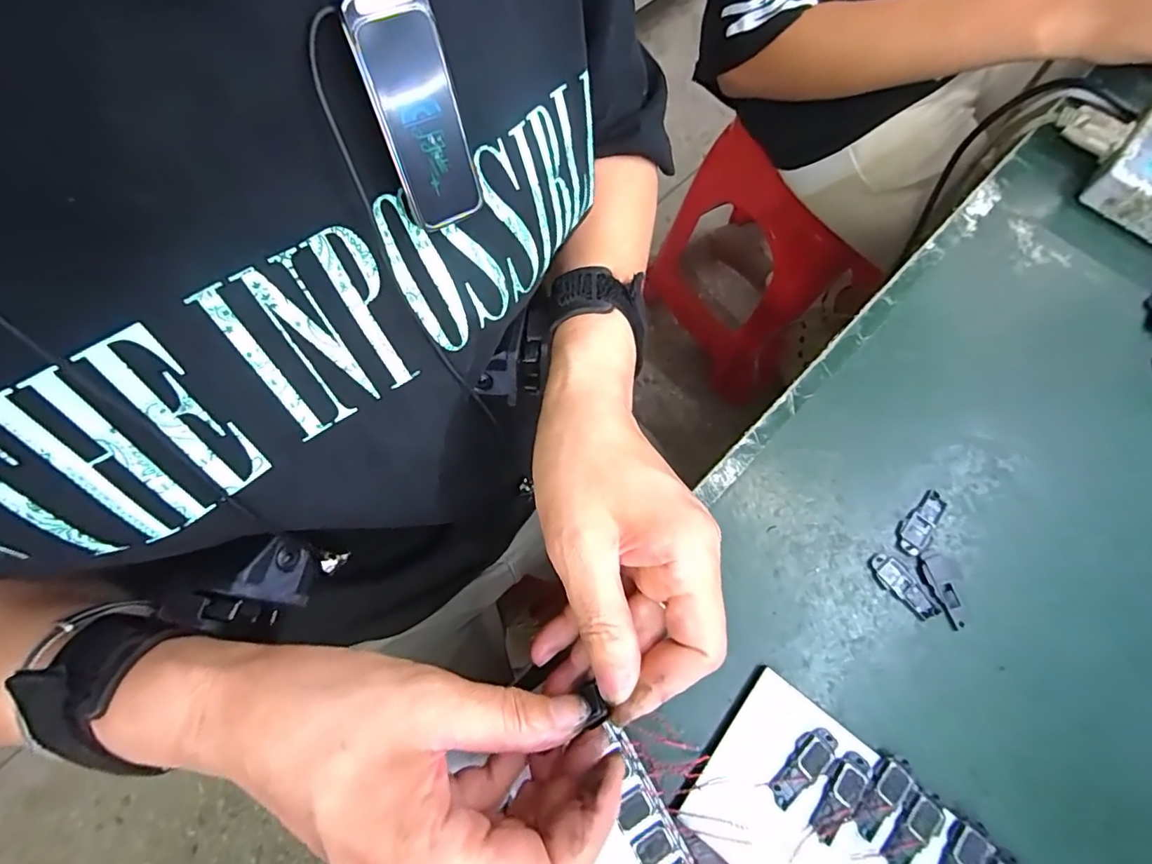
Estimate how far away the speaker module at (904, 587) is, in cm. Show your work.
Edges: (870, 557), (937, 615)
True size ~ 4.7 cm
Size in the image = sqrt((937 - 870)**2 + (615 - 557)**2) = 89 px
Focal length ~ 550 px
Depth = focal length * true size / size in the image = 550 * 4.7 / 89 = 29.0 cm
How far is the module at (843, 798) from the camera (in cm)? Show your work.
Edges: (859, 755), (821, 841)
True size ~ 4.3 cm
Size in the image = sqrt((859 - 821)**2 + (841 - 755)**2) = 94 px
Depth = focal length * true size / size in the image = 550 * 4.3 / 94 = 25.2 cm
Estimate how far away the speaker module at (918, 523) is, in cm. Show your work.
Edges: (936, 490), (904, 553)
True size ~ 3.9 cm
Size in the image = sqrt((936 - 904)**2 + (553 - 490)**2) = 71 px
Depth = focal length * true size / size in the image = 550 * 3.9 / 71 = 30.2 cm
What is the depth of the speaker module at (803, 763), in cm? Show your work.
Edges: (828, 731), (775, 803)
True size ~ 4.2 cm
Size in the image = sqrt((828 - 775)**2 + (803 - 731)**2) = 89 px
Depth = focal length * true size / size in the image = 550 * 4.2 / 89 = 26.0 cm
